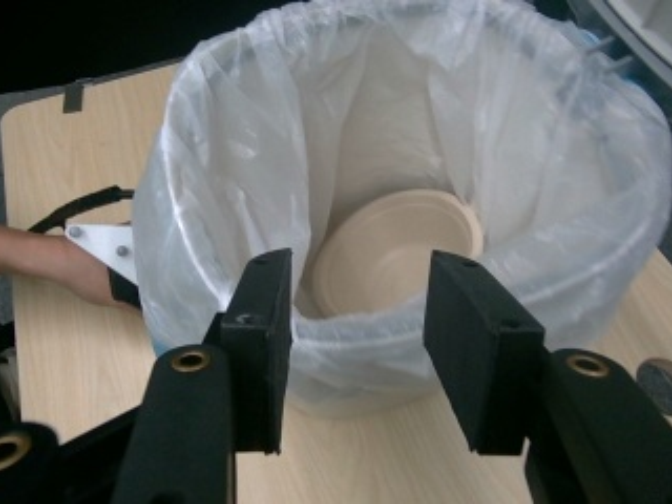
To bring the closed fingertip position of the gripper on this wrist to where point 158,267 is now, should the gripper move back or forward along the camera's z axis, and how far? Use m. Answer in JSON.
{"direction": "forward", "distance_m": 0.073}

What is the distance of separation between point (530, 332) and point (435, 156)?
0.295 meters

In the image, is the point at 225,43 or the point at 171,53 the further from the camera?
the point at 171,53

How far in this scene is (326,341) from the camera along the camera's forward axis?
15.7 cm

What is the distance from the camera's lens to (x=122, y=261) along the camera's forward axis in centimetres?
26.8

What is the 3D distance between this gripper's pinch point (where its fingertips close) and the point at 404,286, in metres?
0.263

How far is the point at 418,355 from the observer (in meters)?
0.159

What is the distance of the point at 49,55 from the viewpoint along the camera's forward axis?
1122mm

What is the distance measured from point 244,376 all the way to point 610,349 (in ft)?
1.402

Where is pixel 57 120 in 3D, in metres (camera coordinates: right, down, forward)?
(-0.327, -0.155, 0.518)

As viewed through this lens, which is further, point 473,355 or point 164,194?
point 164,194

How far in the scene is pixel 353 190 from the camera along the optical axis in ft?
1.216

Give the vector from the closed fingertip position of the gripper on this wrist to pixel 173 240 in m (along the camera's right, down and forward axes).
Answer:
(-0.068, -0.011, 0.065)

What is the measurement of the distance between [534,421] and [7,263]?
1.291 feet

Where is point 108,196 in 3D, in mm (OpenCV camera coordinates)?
(-156, -38, 305)

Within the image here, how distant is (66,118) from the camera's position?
0.520 metres

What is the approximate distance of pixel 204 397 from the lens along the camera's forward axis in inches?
2.38

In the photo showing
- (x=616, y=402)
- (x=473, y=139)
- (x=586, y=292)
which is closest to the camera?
(x=616, y=402)

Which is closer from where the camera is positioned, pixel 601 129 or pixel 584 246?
pixel 584 246

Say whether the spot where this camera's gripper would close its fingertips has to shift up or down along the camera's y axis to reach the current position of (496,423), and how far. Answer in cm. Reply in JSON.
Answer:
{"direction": "down", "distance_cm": 2.2}

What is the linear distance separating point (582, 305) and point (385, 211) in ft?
0.709

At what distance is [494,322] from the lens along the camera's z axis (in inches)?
2.90

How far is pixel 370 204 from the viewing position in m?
0.380

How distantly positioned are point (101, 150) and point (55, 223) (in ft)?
0.580

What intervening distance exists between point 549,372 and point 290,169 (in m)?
0.206

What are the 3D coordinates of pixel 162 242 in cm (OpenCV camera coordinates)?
(-7.0, -0.4, 18.0)

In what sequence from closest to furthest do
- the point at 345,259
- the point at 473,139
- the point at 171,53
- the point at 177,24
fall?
1. the point at 473,139
2. the point at 345,259
3. the point at 177,24
4. the point at 171,53
